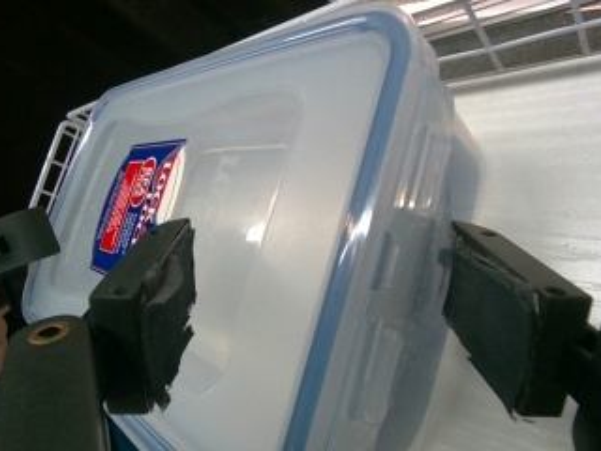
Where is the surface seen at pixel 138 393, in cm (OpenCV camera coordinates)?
(-2.9, 3.0, 7.2)

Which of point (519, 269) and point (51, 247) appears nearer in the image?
point (519, 269)

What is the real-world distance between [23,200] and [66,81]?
0.353m

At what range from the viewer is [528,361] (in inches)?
2.99

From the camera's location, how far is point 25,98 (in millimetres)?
1048

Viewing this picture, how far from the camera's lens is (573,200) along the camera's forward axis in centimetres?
27.0

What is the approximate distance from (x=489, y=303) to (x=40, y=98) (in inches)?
50.90

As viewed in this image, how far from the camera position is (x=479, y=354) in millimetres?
92

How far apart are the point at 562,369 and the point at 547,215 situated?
0.235 meters

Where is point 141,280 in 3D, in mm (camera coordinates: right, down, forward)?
(-29, 10, 72)

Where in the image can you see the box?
(280, 188)

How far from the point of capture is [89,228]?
240 millimetres

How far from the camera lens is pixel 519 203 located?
0.289 meters

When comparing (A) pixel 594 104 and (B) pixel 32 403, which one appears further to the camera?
(A) pixel 594 104

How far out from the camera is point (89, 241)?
0.236 meters

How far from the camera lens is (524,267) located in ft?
0.268

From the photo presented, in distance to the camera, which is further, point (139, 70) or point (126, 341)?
point (139, 70)

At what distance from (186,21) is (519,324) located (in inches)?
58.33
